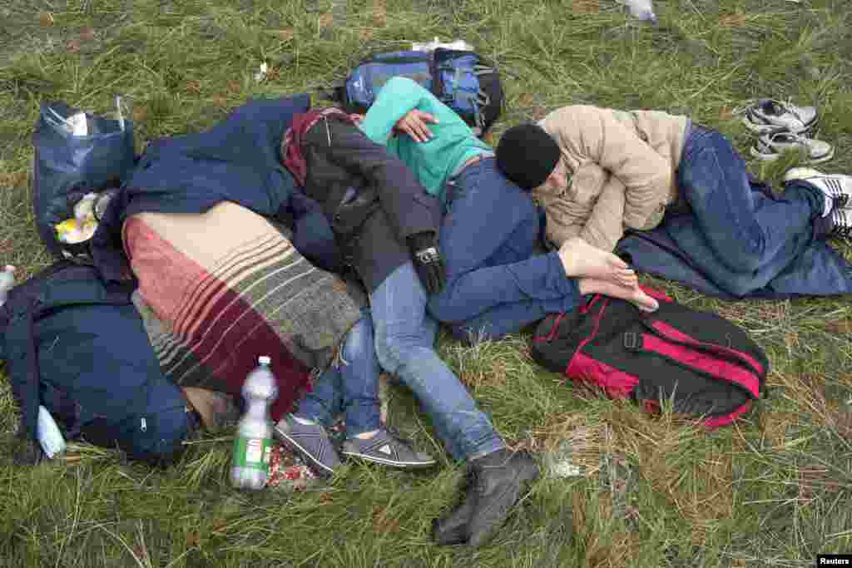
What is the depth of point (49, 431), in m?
2.85
